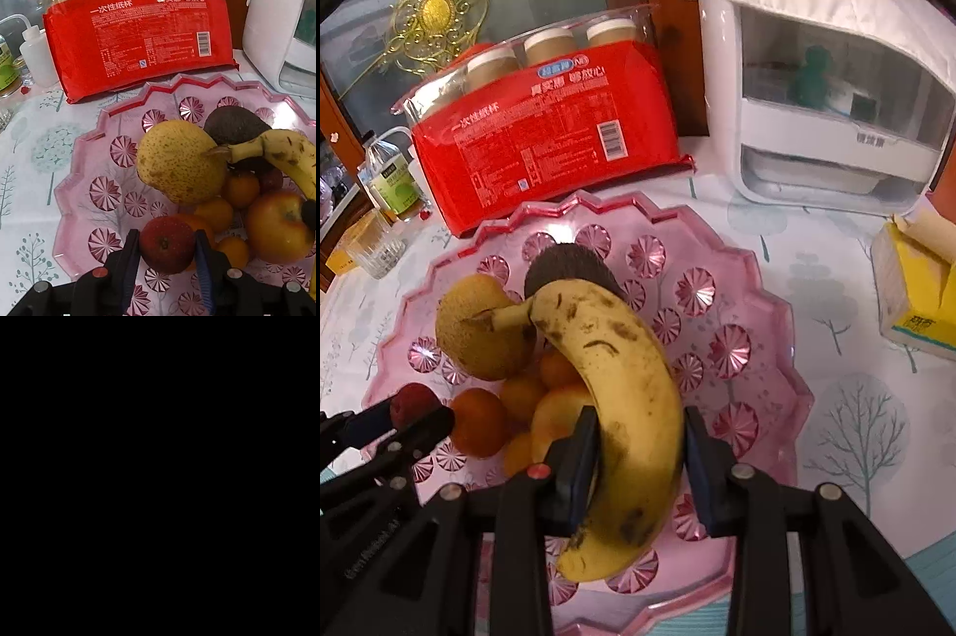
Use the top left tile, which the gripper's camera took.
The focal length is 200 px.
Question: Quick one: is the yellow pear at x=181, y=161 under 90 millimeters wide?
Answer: Yep

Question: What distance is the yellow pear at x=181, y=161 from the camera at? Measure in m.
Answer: The camera is 0.130 meters from the yellow pear at x=181, y=161.

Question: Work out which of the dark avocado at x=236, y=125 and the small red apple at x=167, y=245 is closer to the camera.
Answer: It looks like the small red apple is nearer.

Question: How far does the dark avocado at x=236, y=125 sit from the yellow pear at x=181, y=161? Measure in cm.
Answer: ~6.4 centimeters

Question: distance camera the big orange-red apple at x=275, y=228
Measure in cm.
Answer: Depth: 12.7 centimeters.

